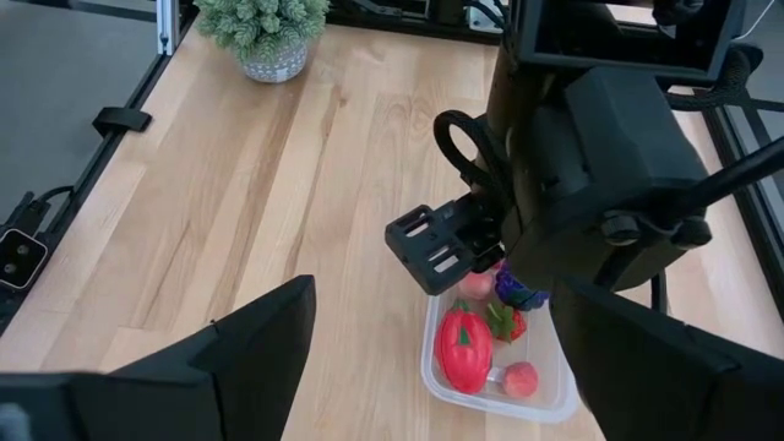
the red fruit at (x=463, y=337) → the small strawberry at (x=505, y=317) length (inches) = 2
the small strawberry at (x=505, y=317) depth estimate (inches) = 13
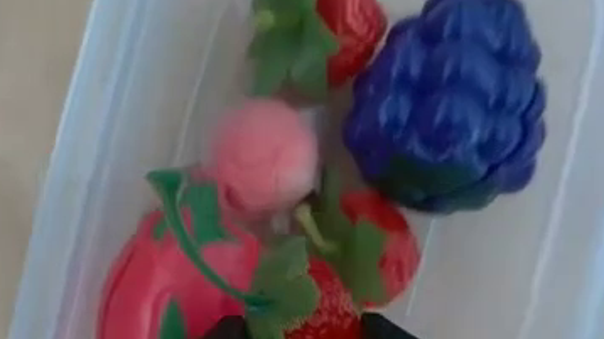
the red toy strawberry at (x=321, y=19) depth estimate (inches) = 5
